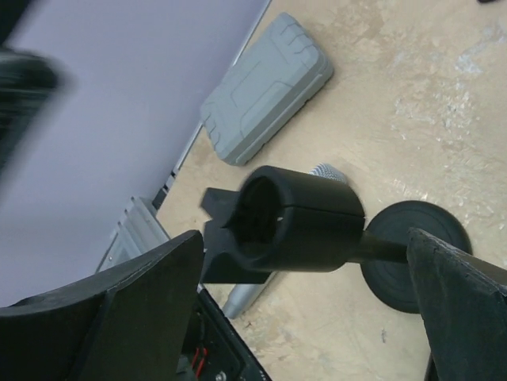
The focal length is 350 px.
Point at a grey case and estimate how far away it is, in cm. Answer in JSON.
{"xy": [281, 71], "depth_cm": 43.9}
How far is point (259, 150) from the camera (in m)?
0.500
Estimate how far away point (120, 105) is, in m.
0.546
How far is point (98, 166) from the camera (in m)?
0.575
